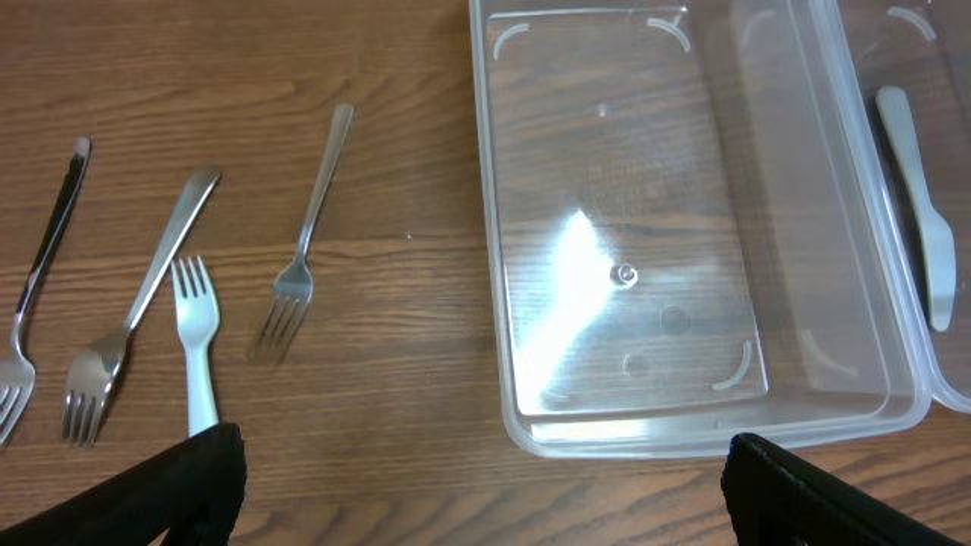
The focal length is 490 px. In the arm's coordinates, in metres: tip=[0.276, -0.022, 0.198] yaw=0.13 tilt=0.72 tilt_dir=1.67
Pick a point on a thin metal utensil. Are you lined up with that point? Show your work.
Thin metal utensil: at (295, 281)
Where the gripper would land if lowered straight down: (473, 421)
Error right in the image ≈ -0.114 m
Error up in the image ≈ 0.083 m
Image right, in the arm's axes = (cos(yaw), sin(yaw)) = (cos(0.13), sin(0.13)) = (0.992, 0.130)
Image up, in the arm's axes = (-sin(yaw), cos(yaw)) = (-0.130, 0.992)
Move = error right × image right + error up × image up = -0.114 × (0.992, 0.130) + 0.083 × (-0.130, 0.992) = (-0.124, 0.068) m
Goal = tip + move = (0.276, -0.022) + (-0.124, 0.068) = (0.152, 0.046) m
Length of the move = √((-0.124)² + 0.068²) = 0.141 m
Lined up (within 0.02 m)? 0.141 ≥ 0.02, so no
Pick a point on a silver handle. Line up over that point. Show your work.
Silver handle: at (207, 175)
Where the gripper would land if lowered straight down: (473, 421)
Error right in the image ≈ -0.181 m
Error up in the image ≈ 0.154 m
Image right, in the arm's axes = (cos(yaw), sin(yaw)) = (cos(0.13), sin(0.13)) = (0.992, 0.130)
Image up, in the arm's axes = (-sin(yaw), cos(yaw)) = (-0.130, 0.992)
Move = error right × image right + error up × image up = -0.181 × (0.992, 0.130) + 0.154 × (-0.130, 0.992) = (-0.200, 0.129) m
Goal = tip + move = (0.276, -0.022) + (-0.200, 0.129) = (0.076, 0.107) m
Length of the move = √((-0.200)² + 0.129²) = 0.238 m
Lined up to begin with (within 0.02 m)? 0.238 ≥ 0.02, so no
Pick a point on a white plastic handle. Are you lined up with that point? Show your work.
White plastic handle: at (891, 97)
Where the gripper would land if lowered straight down: (473, 421)
Error right in the image ≈ 0.297 m
Error up in the image ≈ 0.226 m
Image right, in the arm's axes = (cos(yaw), sin(yaw)) = (cos(0.13), sin(0.13)) = (0.992, 0.130)
Image up, in the arm's axes = (-sin(yaw), cos(yaw)) = (-0.130, 0.992)
Move = error right × image right + error up × image up = 0.297 × (0.992, 0.130) + 0.226 × (-0.130, 0.992) = (0.265, 0.263) m
Goal = tip + move = (0.276, -0.022) + (0.265, 0.263) = (0.541, 0.241) m
Length of the move = √(0.265² + 0.263²) = 0.373 m
Lined up (within 0.02 m)? 0.373 ≥ 0.02, so no
